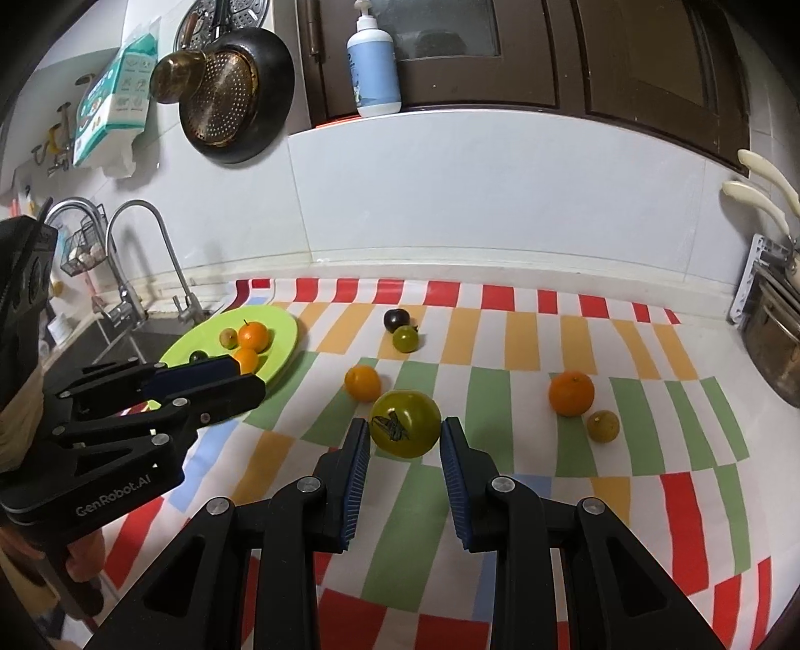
Width-wise, the large green tomato at (404, 418) comes in at 3 cm.
Measured from the camera, the bigger orange citrus at (570, 393) is 22 cm away.
The distance from the bigger orange citrus at (570, 393) to the striped cloth at (415, 549) is 17 cm.
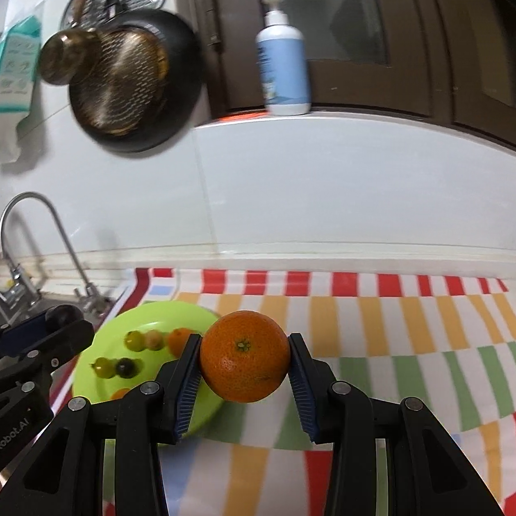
Width-wise, the orange at (244, 350) comes in at 4 cm.
Measured from the camera, the orange at (244, 350) is 10 cm away.
The distance from the soap bottle at (292, 83) to the orange at (244, 350) is 32 cm.
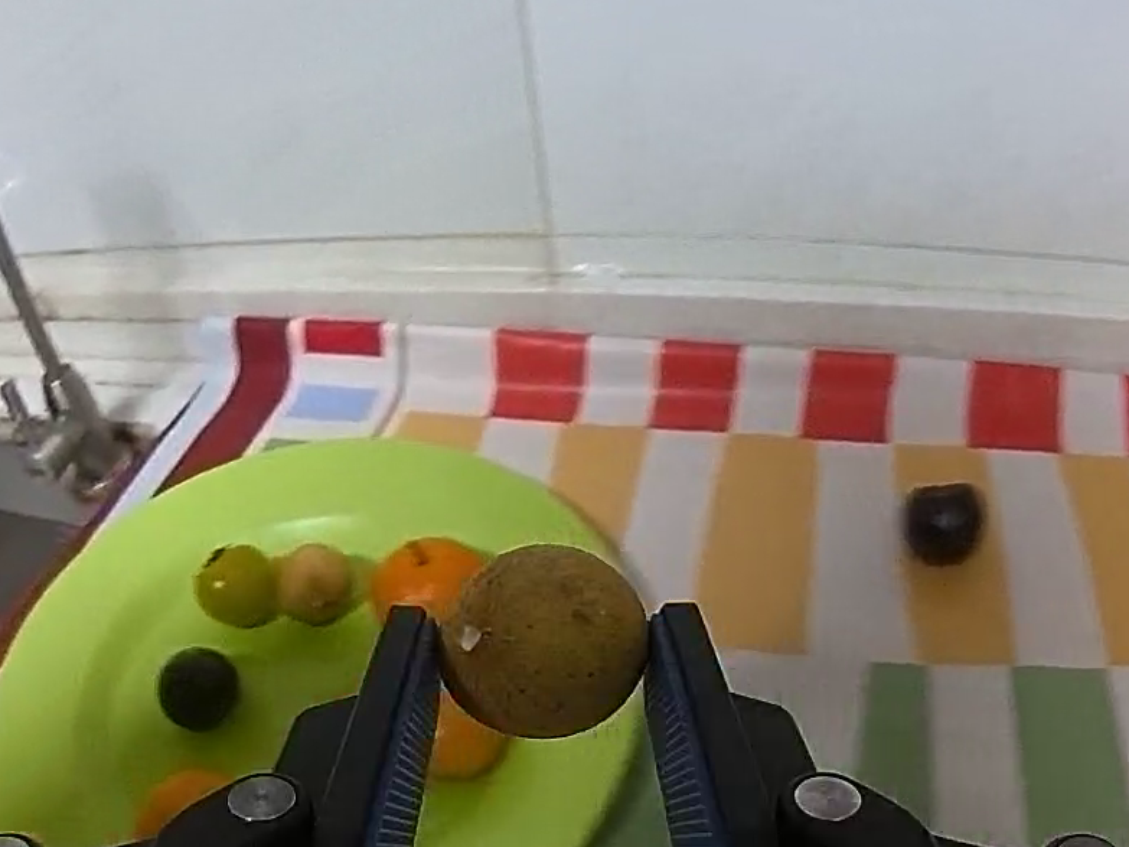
Width-wise, the dull yellow-green fruit at (547, 634) comes in at 3 cm.
Measured from the camera, the green plate at (75, 738) is 25 cm away.
The distance from the dull yellow-green fruit at (547, 634) to the green plate at (75, 738) is 23 cm.
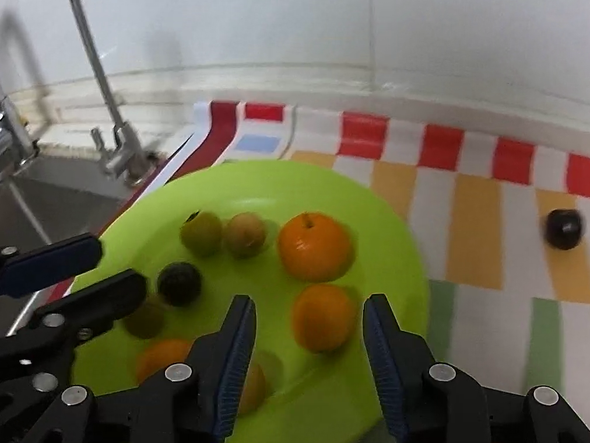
Measured from the camera, the orange at (315, 248) is 19 cm away.
The distance from the orange at (315, 248) to the dull yellow-green fruit at (246, 232) is 5 cm.
